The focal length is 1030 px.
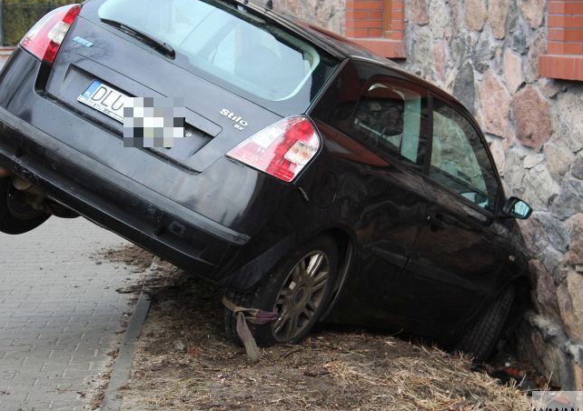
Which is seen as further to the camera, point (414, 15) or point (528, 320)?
point (414, 15)

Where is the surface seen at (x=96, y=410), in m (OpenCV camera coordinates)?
(-0.89, 0.94, 4.77)

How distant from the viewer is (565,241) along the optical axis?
22.2ft

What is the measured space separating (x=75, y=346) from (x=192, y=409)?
1.50 m

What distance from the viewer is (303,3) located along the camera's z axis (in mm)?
13523

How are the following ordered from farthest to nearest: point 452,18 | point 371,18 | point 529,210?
point 371,18 > point 452,18 > point 529,210

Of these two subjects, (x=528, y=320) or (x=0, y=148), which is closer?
(x=0, y=148)

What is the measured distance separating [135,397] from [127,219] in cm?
82

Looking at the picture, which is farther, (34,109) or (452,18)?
(452,18)

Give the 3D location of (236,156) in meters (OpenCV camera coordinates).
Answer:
(-0.25, -0.22, 4.72)

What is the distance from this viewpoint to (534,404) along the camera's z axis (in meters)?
5.89

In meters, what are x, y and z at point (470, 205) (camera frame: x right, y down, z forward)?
(1.09, 0.00, 6.26)

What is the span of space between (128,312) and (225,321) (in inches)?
59.5

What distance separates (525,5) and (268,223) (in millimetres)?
3416

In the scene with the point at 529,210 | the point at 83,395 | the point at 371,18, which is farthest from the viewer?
the point at 371,18

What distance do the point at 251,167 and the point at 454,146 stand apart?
75.8 inches

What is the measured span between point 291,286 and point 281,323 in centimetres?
21

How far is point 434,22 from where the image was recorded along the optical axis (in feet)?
30.2

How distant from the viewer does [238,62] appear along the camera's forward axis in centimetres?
518

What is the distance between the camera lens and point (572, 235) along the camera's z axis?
6.66 metres

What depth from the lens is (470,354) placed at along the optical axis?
271 inches

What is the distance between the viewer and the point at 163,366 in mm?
5234

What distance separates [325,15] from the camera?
41.4 feet
